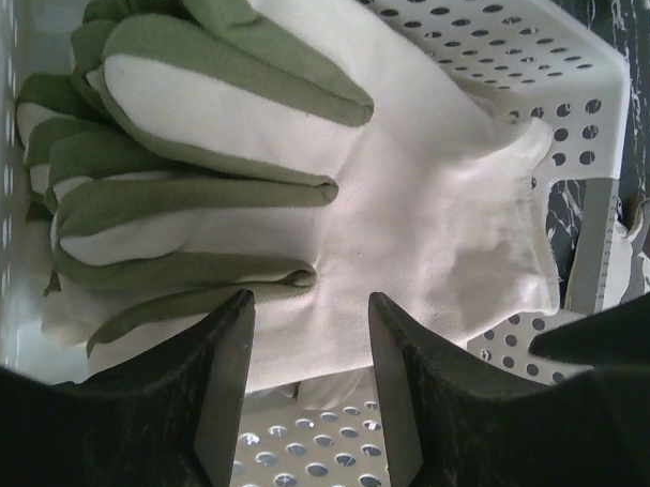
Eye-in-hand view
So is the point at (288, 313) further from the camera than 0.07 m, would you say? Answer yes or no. yes
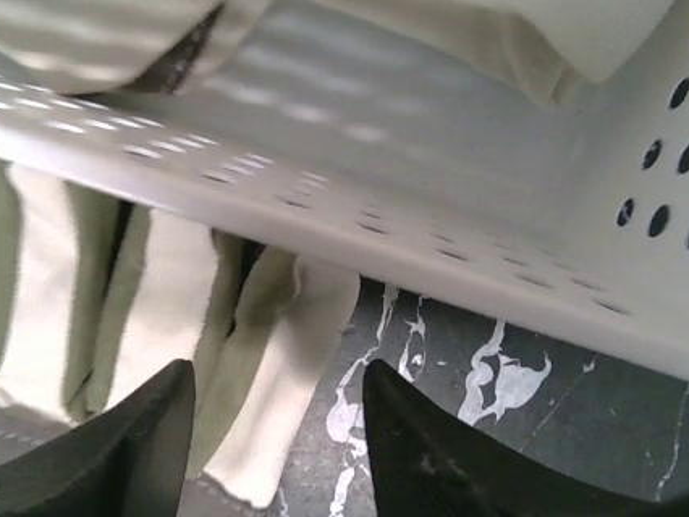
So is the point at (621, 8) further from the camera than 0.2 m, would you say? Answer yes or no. no
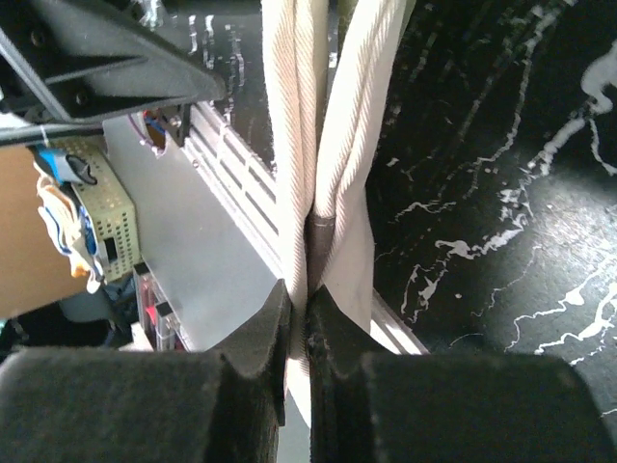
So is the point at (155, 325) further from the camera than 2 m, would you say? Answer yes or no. no
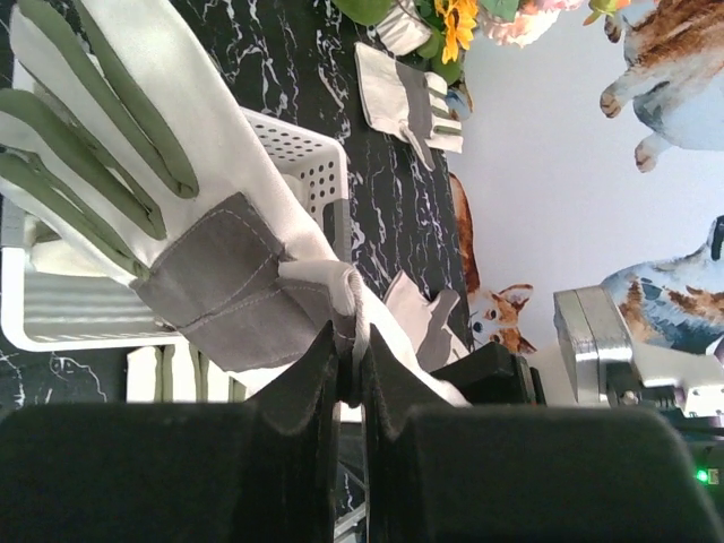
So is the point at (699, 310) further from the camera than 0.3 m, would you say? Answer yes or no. yes
